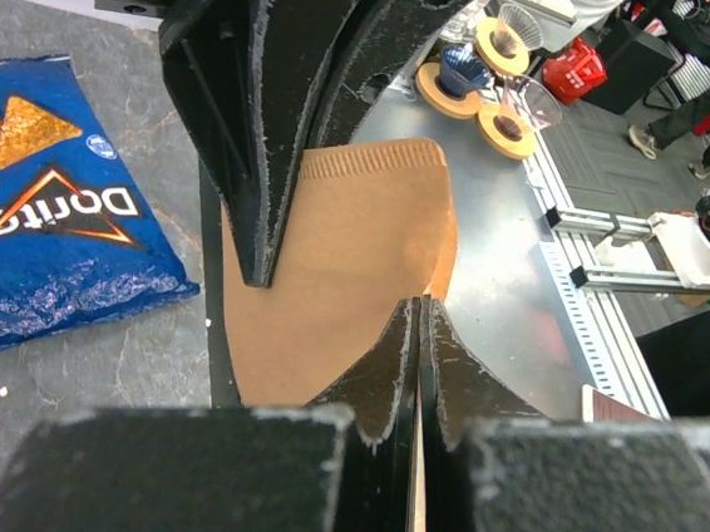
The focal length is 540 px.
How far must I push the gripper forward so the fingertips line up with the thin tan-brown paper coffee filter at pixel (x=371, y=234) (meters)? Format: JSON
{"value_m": 0.017}
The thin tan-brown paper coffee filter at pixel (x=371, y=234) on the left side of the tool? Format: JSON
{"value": true}
